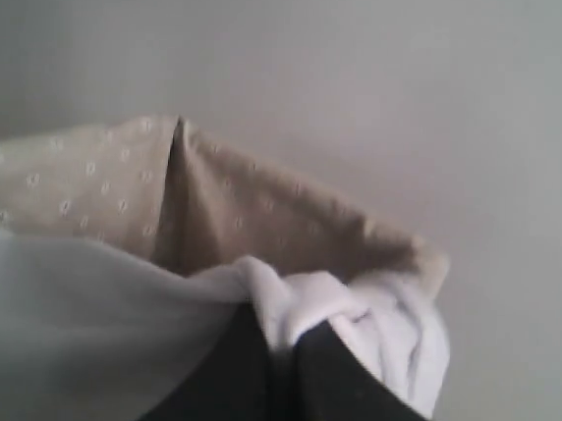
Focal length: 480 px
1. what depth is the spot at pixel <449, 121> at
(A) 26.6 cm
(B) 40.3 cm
B
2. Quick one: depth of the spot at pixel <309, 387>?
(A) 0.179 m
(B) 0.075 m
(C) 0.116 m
B
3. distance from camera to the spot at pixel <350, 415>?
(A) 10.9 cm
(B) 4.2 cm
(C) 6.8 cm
C
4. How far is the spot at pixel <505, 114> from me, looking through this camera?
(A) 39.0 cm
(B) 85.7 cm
A
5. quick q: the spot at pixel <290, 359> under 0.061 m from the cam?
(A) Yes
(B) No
B
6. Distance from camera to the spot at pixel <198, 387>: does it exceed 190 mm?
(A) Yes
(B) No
B
